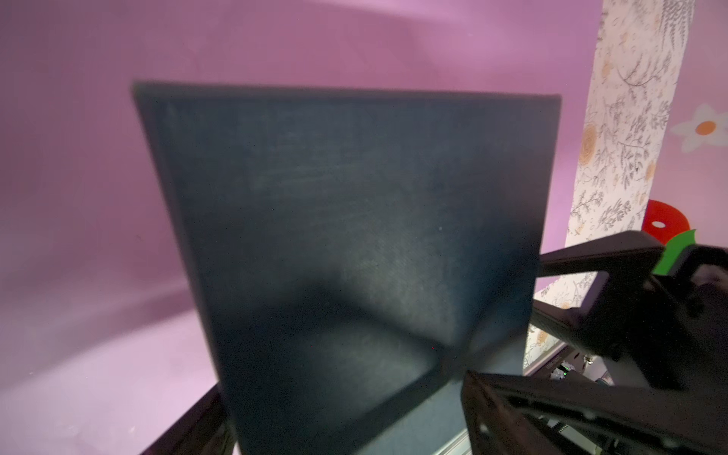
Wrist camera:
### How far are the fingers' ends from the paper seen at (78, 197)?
About 4.7 in.

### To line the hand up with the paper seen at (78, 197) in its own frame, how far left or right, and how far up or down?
Left 3.9 in, up 2.3 in.

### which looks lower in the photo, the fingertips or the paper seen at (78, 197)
The fingertips.

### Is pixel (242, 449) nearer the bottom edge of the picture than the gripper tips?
Yes.

